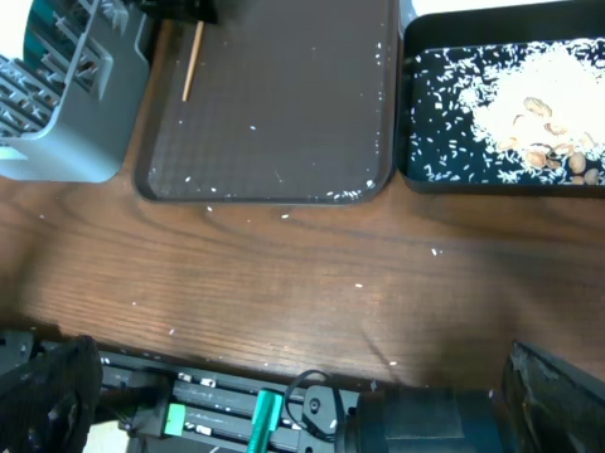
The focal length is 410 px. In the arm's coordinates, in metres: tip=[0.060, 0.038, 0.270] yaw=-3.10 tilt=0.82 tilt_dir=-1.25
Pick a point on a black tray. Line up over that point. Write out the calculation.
Black tray: at (492, 35)
Spot straight below the gripper: (391, 374)
Offset right in the image: about 0.124 m
Offset up in the image: about 0.320 m
Image right, in the arm's axes = (cos(yaw), sin(yaw)) = (cos(-3.10), sin(-3.10)) = (-0.999, -0.042)
Image up, in the arm's axes = (-sin(yaw), cos(yaw)) = (0.042, -0.999)
Move = offset right * image right + offset up * image up = 0.124 * (-0.999, -0.042) + 0.320 * (0.042, -0.999) = (-0.110, -0.325) m
Target = tip + move = (0.060, 0.038) + (-0.110, -0.325) = (-0.050, -0.287) m
Length of the move = sqrt((-0.110)^2 + (-0.325)^2) = 0.343 m
Lined up before the move (within 0.02 m)? 0.343 >= 0.02, so no
